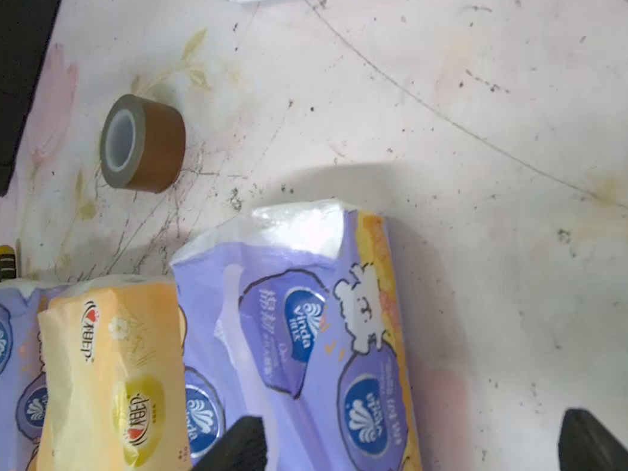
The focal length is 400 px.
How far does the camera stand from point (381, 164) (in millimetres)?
180

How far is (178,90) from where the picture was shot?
298 mm

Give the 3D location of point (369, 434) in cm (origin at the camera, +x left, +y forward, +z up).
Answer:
(-2.0, 13.6, -6.1)

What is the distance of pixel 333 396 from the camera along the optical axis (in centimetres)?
13.9

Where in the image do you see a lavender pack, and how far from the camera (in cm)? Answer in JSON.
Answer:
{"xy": [313, 352], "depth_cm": 14.5}

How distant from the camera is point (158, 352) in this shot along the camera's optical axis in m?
0.238

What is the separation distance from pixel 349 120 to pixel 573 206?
10.9 cm

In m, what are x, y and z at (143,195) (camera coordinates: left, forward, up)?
(0.115, 0.320, 0.028)

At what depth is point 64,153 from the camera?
1.367 feet

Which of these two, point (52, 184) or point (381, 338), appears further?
point (52, 184)

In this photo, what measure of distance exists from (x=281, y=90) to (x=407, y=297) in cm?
12.9

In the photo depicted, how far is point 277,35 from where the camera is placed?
0.758 feet

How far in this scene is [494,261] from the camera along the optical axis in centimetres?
14.2

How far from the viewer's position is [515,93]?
0.137 meters

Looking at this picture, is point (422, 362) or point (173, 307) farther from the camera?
point (173, 307)

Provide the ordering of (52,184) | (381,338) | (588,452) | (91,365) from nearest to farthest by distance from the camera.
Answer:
(588,452) < (381,338) < (91,365) < (52,184)

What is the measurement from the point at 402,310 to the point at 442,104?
83mm

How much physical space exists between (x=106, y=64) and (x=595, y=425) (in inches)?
16.05
